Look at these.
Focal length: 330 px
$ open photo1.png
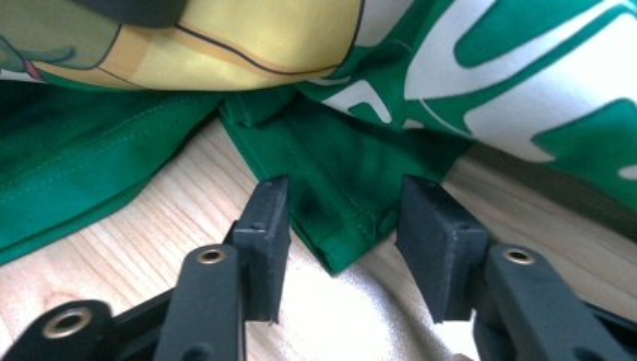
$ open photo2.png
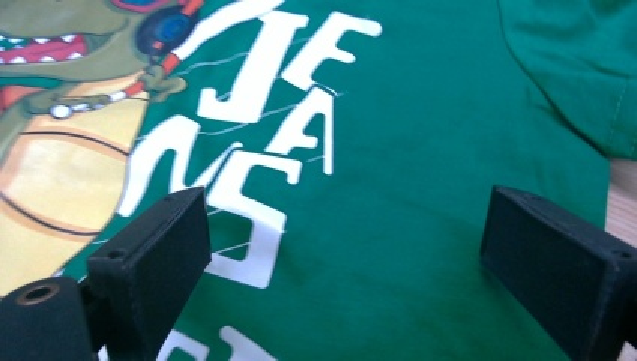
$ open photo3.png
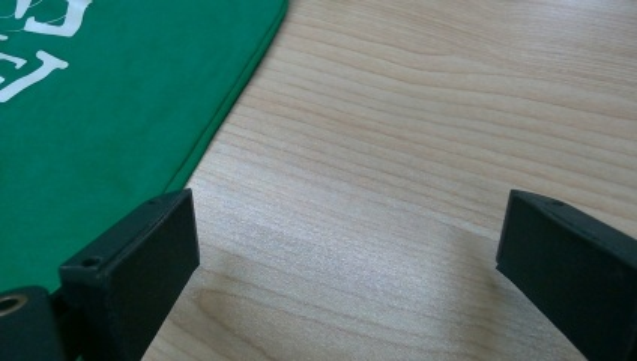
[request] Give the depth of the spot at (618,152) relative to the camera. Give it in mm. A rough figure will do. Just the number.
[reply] 122
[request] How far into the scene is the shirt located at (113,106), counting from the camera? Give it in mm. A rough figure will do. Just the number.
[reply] 137
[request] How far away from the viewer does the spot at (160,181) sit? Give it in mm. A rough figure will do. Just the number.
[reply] 120
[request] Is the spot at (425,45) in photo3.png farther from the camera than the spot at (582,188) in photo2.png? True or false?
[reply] true
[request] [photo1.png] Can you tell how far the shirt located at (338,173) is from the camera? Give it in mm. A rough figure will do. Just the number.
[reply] 124
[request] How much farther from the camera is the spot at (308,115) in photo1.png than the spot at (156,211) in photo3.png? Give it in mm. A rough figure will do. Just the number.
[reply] 64
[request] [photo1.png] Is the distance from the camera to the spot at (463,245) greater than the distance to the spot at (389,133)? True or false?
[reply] false
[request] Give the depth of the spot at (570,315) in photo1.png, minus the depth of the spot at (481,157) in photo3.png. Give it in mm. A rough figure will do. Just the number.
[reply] -78
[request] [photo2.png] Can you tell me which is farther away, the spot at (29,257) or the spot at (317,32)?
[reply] spot at (317,32)
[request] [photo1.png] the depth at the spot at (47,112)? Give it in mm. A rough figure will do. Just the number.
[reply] 142
